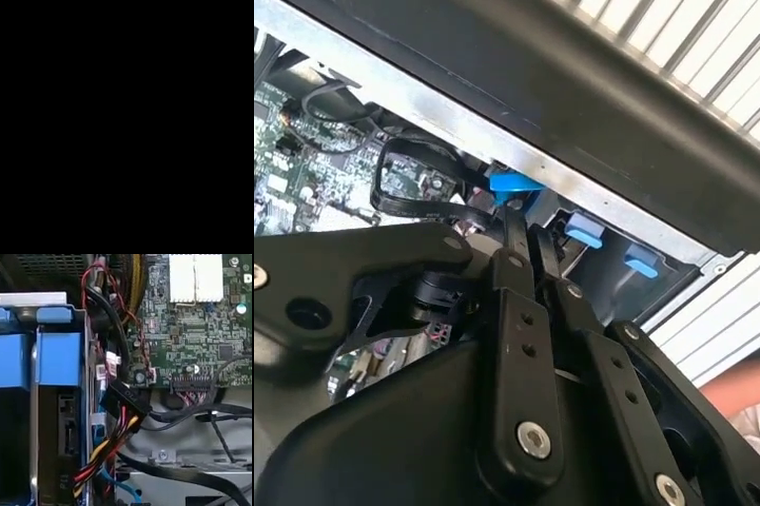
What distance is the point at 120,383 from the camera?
0.627ft

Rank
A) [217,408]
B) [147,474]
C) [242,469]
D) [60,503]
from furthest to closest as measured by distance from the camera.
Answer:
1. [217,408]
2. [242,469]
3. [147,474]
4. [60,503]

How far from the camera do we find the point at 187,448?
0.34 m

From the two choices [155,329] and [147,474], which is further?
[155,329]

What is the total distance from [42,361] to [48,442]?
0.134 ft

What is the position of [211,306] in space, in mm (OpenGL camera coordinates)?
(72, 62, -342)

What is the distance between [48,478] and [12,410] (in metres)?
0.12

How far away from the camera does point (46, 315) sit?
192 mm

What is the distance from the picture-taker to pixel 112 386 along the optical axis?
188 millimetres

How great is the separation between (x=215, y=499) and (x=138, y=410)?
9.7 cm

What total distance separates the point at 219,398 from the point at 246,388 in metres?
0.03

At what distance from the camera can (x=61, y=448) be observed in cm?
19.3

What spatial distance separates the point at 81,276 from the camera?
12.03 inches

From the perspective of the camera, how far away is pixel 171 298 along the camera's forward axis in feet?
1.11

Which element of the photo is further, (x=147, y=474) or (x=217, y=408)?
(x=217, y=408)

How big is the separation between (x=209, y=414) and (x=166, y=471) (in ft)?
0.34

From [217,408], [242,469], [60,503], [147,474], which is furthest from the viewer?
[217,408]

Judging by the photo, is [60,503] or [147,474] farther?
[147,474]

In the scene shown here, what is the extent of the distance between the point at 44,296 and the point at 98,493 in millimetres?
108

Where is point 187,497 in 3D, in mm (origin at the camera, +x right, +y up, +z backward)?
(38, -73, -243)

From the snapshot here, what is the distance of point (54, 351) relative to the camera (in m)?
0.20

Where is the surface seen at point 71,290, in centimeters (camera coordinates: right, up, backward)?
(-4.6, 7.4, -32.9)

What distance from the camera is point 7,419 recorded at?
0.28 metres
